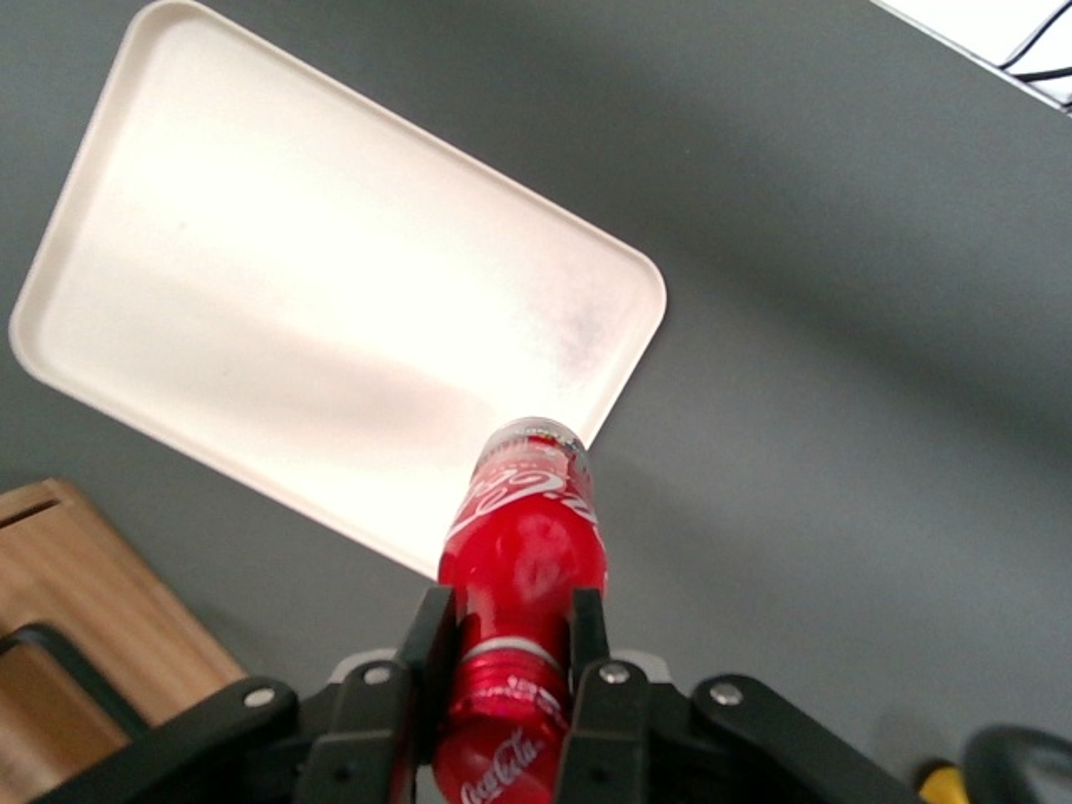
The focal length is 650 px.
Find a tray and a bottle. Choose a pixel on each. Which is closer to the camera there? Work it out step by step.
Tray: pixel (285, 283), depth ~ 43.0 cm
Bottle: pixel (523, 548), depth ~ 16.4 cm
Compare the depths: 16.4 < 43.0
Closer: bottle
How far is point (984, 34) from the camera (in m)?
0.423
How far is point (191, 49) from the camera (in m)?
0.404
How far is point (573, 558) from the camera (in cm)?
16.7
